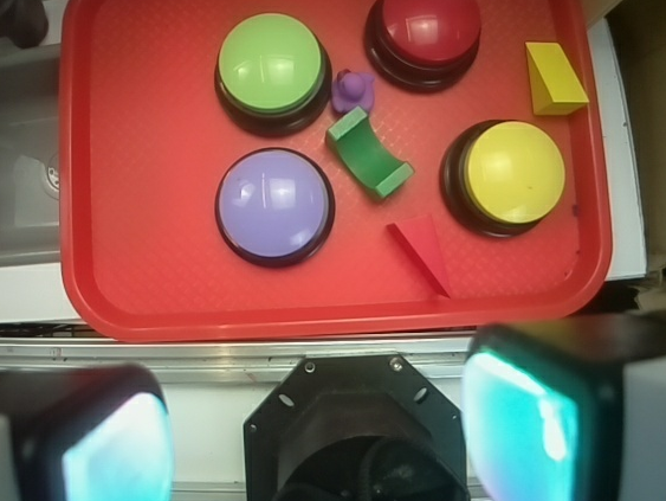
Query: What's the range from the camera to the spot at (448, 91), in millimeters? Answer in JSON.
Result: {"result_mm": 301}
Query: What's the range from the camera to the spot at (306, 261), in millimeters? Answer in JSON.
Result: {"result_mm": 292}
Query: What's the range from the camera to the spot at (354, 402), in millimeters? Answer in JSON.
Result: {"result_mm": 247}
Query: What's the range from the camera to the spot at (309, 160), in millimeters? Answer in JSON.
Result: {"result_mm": 281}
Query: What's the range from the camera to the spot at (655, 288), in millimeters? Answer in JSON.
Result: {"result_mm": 304}
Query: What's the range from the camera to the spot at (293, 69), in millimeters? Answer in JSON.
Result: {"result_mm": 260}
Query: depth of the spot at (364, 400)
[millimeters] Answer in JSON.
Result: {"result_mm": 247}
